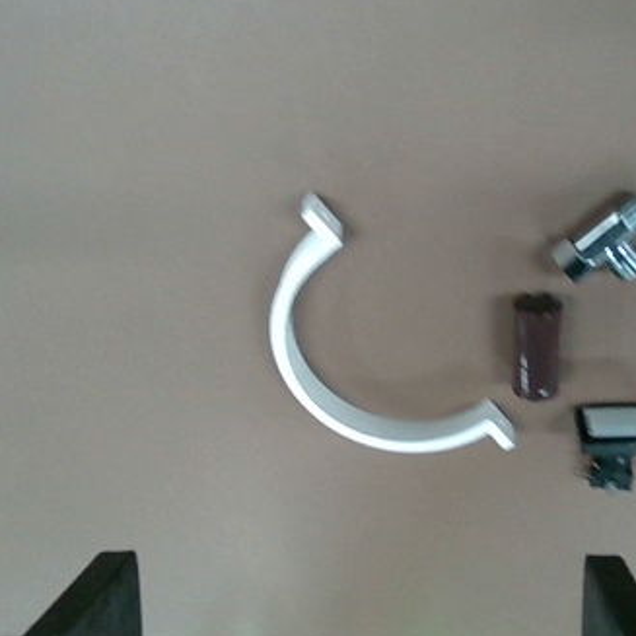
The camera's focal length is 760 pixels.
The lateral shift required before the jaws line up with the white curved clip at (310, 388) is 5.3 cm left.
